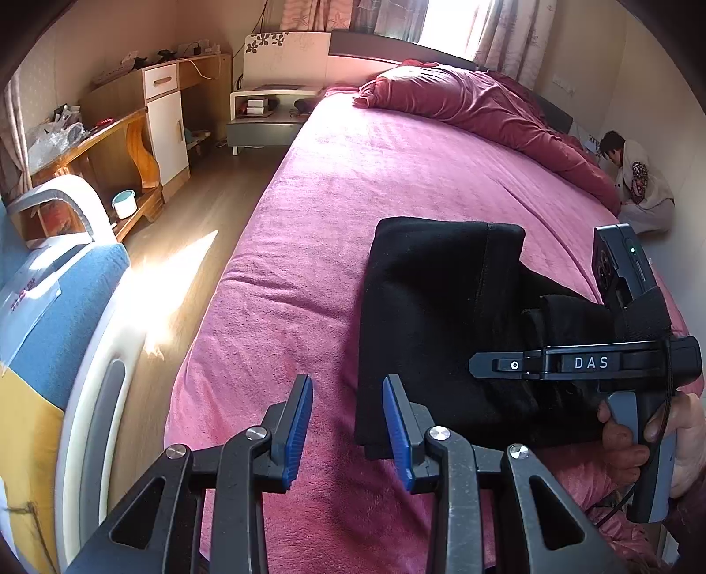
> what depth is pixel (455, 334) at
187 mm
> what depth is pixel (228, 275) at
274 mm
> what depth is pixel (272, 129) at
1261 mm
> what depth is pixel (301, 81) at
1254 mm
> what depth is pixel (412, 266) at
207 mm
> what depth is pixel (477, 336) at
190 mm
